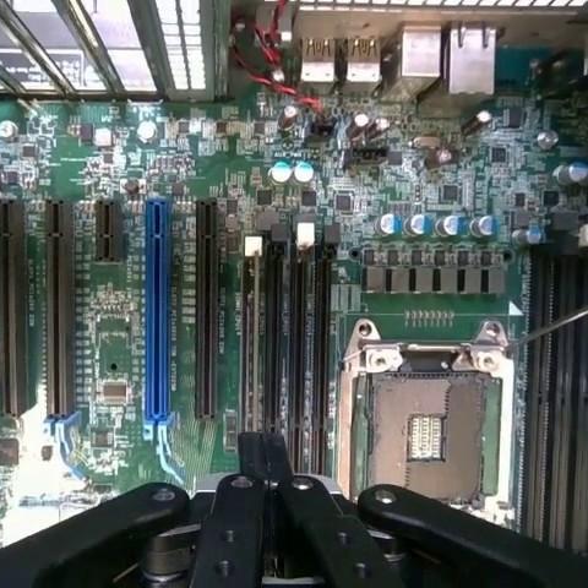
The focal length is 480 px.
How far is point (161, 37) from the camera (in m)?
0.149
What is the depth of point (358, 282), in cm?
20.6
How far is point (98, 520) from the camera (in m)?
0.092
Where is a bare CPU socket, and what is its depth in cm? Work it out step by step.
Position in the image: (428, 417)
Edges: (373, 435), (481, 437)
Size in the image = √((481 - 373)² + (437 - 435)²) = 108 px
Real size ≈ 4.8 cm
Distance = focal length × real size / size in the image = 480 × 4.8 / 108 = 21.3 cm
